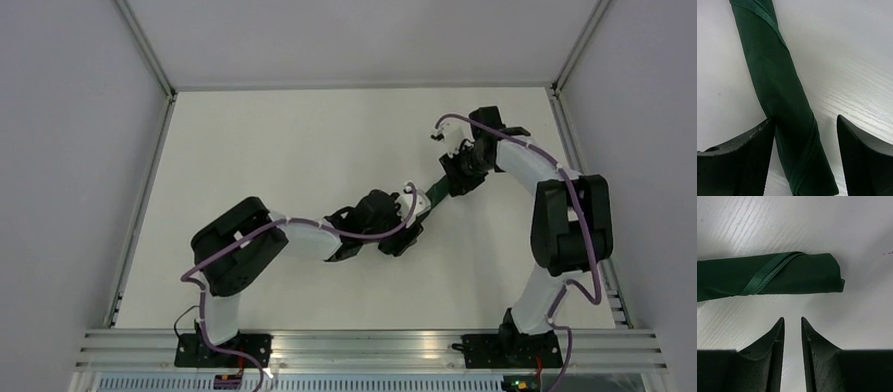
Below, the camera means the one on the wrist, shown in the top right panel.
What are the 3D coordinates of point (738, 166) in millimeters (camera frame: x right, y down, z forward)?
(-25, 31, 73)

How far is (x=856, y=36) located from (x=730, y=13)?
146 mm

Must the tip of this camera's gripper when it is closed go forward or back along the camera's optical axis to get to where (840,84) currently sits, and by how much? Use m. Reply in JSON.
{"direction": "forward", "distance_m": 0.020}

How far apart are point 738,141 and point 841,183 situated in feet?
0.39

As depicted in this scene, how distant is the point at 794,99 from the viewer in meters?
0.15

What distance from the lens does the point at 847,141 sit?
108 millimetres

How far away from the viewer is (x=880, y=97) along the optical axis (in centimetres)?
16.5

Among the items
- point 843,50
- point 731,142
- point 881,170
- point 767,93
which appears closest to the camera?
point 881,170

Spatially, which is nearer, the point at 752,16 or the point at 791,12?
the point at 752,16

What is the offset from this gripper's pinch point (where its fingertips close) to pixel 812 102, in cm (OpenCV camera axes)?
(1.0, -1.4, 2.0)

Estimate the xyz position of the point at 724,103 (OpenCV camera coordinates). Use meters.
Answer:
(-0.075, 0.006, 0.174)

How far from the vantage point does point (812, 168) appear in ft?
0.47

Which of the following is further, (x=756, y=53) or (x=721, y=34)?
(x=721, y=34)

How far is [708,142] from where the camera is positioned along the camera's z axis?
17.0 centimetres

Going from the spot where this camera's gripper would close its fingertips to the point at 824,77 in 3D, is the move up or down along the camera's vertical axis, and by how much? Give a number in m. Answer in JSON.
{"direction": "up", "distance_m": 0.042}

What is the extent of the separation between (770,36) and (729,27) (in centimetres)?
6.0

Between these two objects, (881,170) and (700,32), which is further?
(700,32)

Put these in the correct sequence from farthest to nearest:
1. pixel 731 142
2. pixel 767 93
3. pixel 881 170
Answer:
pixel 767 93, pixel 731 142, pixel 881 170

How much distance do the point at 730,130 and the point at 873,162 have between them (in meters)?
0.14

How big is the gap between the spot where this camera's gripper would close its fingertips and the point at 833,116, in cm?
3.6

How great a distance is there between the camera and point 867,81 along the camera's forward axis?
0.17 meters

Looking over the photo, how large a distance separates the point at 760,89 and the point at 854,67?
0.10 m

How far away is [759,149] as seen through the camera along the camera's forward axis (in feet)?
0.33

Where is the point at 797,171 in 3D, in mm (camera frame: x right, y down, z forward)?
(2, 67, 143)

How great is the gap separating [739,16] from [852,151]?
0.16 metres

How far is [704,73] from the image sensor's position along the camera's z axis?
180 mm

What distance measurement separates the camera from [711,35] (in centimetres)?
18.5
